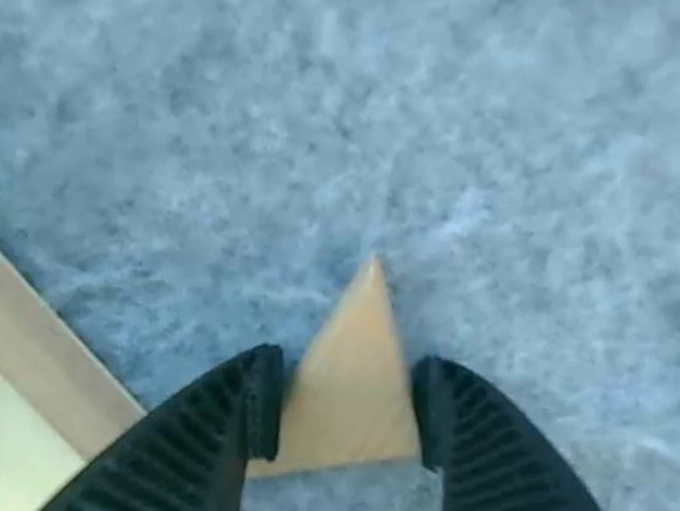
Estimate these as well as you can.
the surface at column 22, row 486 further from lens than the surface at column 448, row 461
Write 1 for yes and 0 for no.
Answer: 1
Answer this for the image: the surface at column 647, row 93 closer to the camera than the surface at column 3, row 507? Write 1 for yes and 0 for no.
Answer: 1
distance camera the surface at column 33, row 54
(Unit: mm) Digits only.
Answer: 103
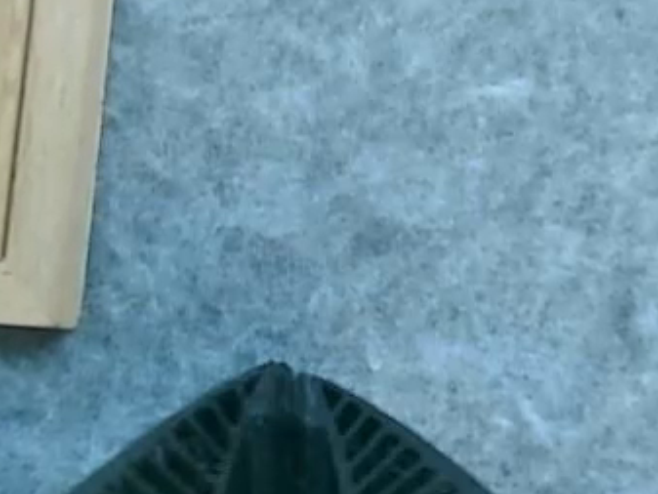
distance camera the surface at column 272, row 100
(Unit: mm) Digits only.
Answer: 141
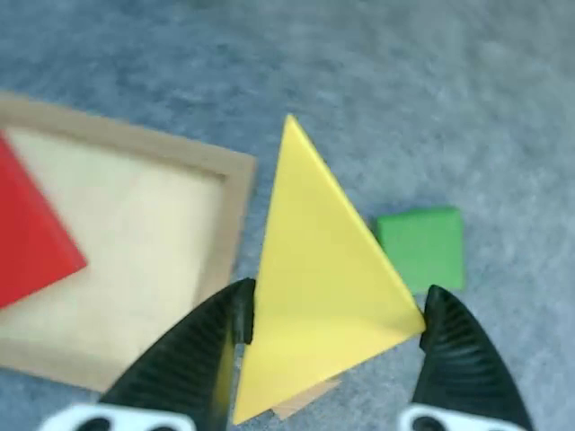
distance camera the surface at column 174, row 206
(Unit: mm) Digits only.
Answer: 175
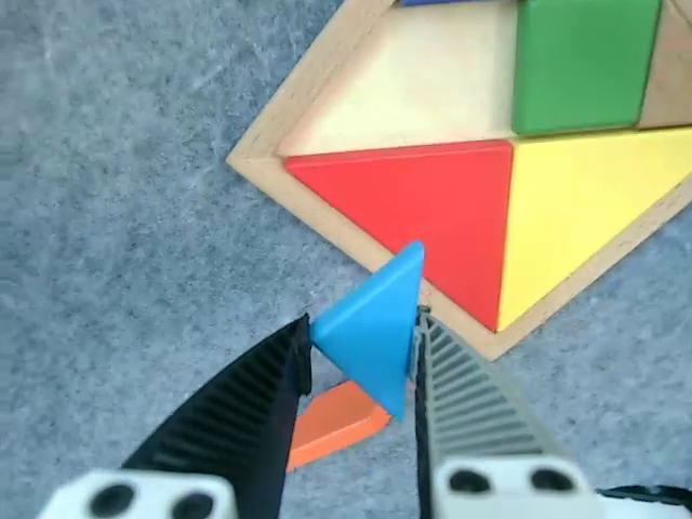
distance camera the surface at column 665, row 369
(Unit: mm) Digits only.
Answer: 197
